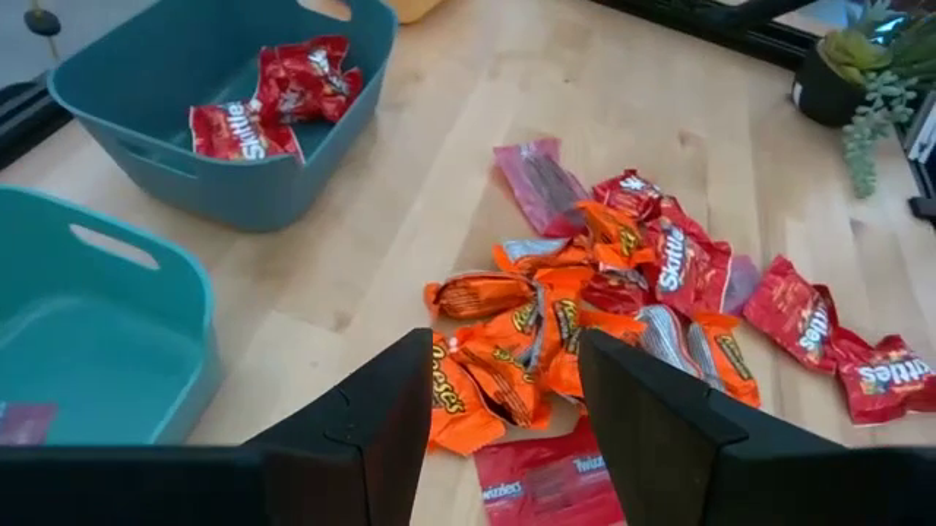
Q: To widen the gap between the red wrapper @ x=888, y=379 and the red packet @ x=547, y=189 by moving only the red packet @ x=547, y=189, should it be shoved right or left in the image?
A: left
Q: A curtain drawn sideways across the camera's view hides the red wrapper @ x=888, y=379 sooner than the red packet @ x=547, y=189. Was it drawn from the left or right?
A: right
